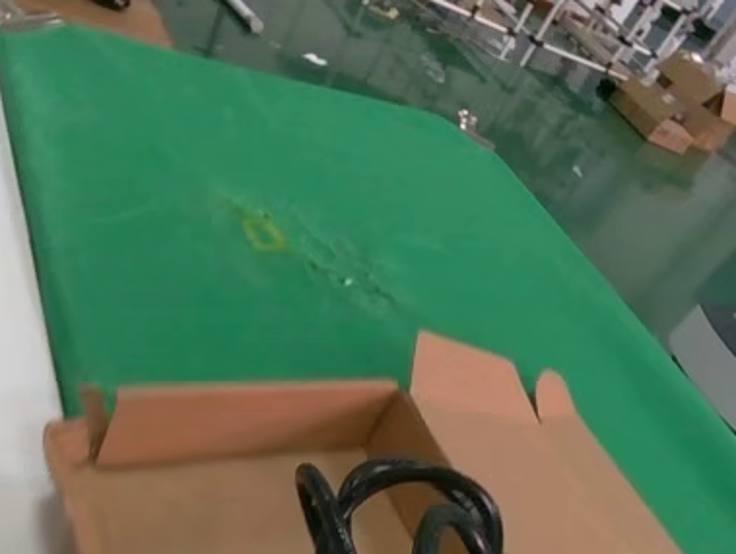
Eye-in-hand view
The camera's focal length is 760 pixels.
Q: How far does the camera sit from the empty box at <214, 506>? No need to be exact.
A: 39 centimetres.
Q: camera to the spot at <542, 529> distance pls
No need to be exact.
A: 45 centimetres.
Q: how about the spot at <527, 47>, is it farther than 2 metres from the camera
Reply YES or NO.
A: YES.
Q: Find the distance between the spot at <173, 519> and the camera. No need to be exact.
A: 37 centimetres.
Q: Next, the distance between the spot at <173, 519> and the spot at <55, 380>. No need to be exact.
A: 11 centimetres.
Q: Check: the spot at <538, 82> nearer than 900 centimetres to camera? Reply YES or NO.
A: YES.
